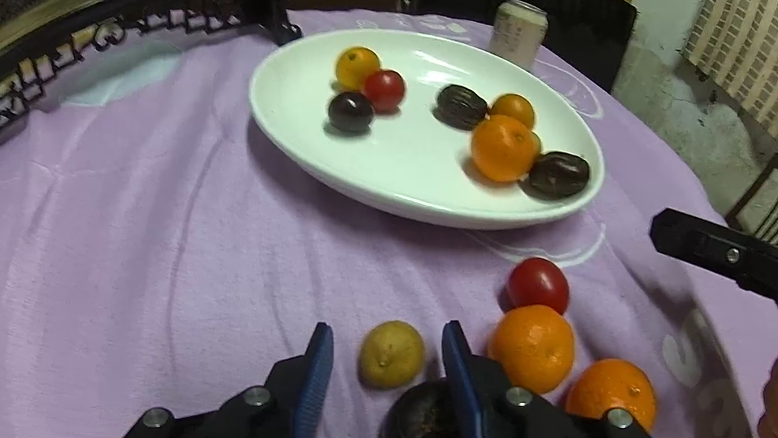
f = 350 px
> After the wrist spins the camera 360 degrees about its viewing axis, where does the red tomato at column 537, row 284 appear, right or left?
right
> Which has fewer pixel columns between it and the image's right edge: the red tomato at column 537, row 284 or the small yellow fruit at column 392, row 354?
the red tomato
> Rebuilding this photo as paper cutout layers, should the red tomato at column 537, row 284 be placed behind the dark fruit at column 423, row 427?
yes
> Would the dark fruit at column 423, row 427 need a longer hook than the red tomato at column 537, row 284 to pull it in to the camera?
no
